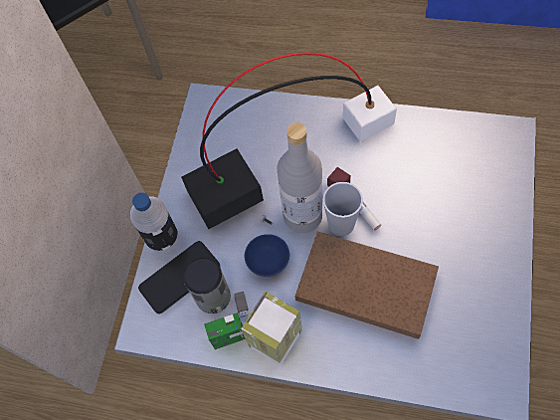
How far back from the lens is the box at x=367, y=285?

115.8 cm.

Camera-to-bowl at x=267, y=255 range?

122.1 cm.

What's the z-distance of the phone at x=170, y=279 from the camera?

120.7 cm.

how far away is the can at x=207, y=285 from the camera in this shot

107.7 cm.

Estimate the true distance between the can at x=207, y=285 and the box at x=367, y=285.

29.0 cm.

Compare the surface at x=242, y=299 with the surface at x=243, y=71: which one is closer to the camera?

The surface at x=242, y=299.

